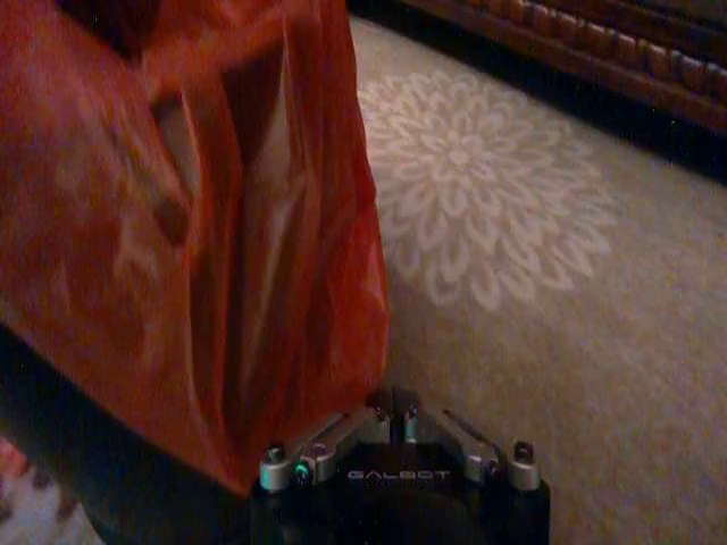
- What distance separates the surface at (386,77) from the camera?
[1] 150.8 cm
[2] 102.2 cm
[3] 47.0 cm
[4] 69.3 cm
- 4
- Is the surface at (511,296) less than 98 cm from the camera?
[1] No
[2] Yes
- 2
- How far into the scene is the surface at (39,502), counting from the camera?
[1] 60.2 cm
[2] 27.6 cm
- 2
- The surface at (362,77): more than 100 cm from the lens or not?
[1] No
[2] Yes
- 1
